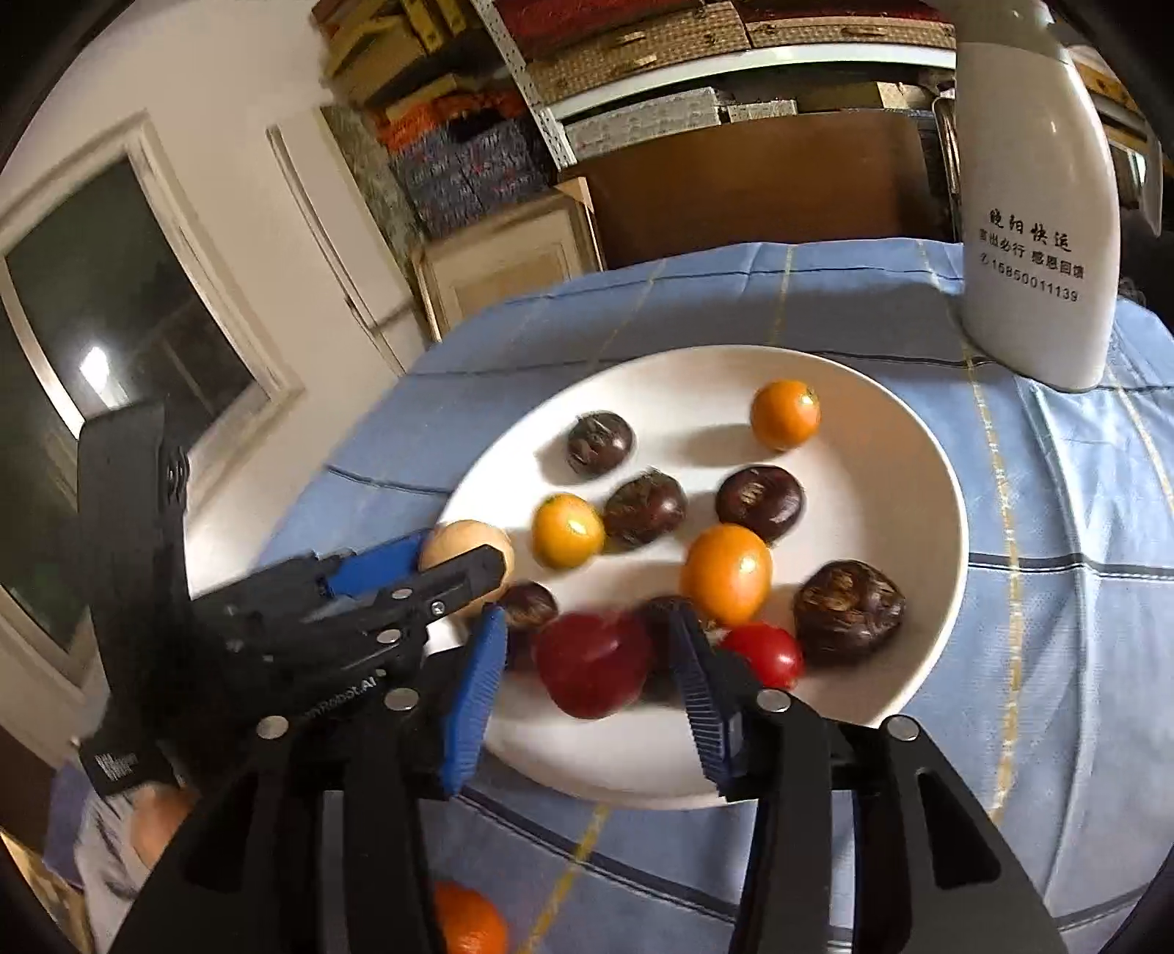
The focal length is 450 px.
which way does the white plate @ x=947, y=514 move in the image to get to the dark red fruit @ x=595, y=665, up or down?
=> down
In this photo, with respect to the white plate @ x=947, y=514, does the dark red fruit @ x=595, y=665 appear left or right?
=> left
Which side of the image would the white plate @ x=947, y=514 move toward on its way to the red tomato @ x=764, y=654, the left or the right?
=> left
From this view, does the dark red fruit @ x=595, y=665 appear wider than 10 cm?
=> nope
